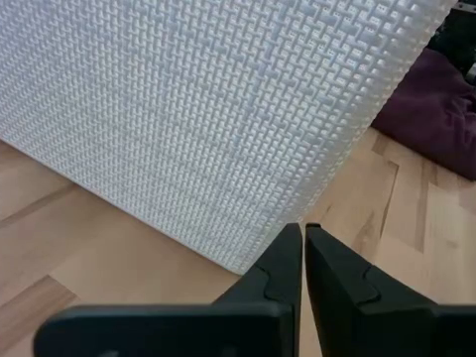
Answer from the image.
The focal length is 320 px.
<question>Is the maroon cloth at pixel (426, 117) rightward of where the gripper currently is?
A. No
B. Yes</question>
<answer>B. Yes</answer>
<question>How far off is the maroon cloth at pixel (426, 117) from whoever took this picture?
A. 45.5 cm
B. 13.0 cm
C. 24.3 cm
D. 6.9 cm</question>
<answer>A. 45.5 cm</answer>
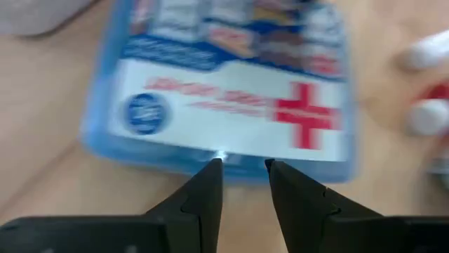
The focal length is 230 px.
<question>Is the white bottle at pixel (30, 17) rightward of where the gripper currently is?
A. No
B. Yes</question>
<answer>A. No</answer>
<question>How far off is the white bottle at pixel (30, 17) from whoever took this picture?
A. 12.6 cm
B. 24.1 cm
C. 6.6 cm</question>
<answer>A. 12.6 cm</answer>
